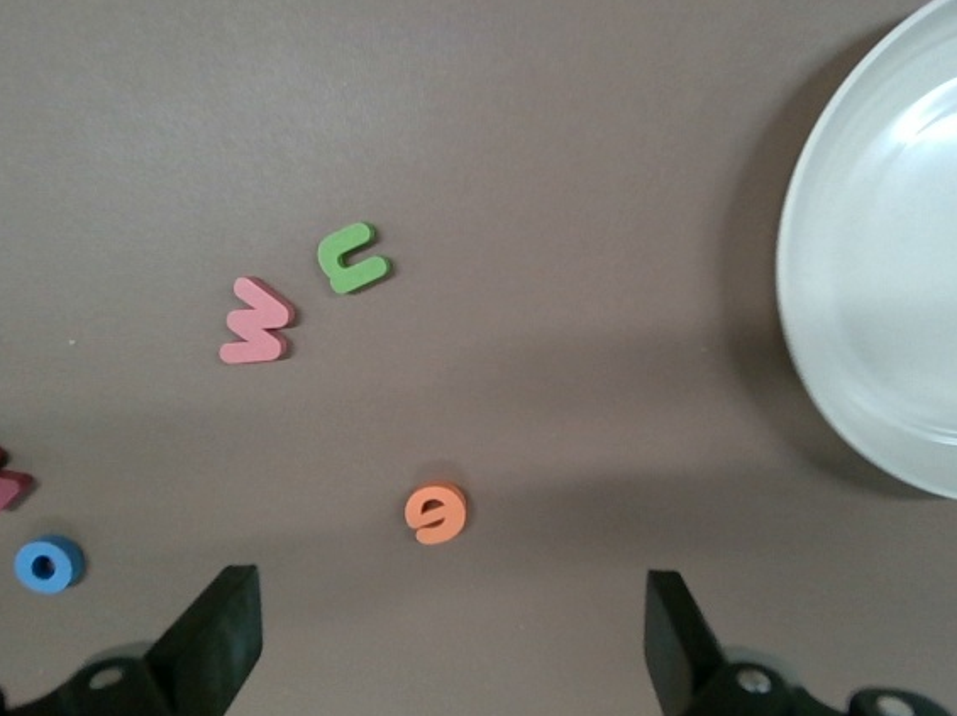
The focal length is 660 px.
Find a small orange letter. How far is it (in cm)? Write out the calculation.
Pixel: (436, 510)
Opposite edges: (405, 513), (466, 513)
Size in pixels = 466 - 405 = 61 px
True size ~ 2.6 cm
Distance from the camera = focal length * true size / size in pixels = 660 * 2.6 / 61 = 28.1 cm
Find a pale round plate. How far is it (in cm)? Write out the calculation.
Pixel: (910, 244)
Opposite edges: (908, 19), (908, 481)
Size in pixels = 481 - 19 = 462 px
True size ~ 16.9 cm
Distance from the camera = focal length * true size / size in pixels = 660 * 16.9 / 462 = 24.1 cm
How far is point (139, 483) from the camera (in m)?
0.286
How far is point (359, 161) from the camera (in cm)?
26.0
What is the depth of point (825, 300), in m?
0.255
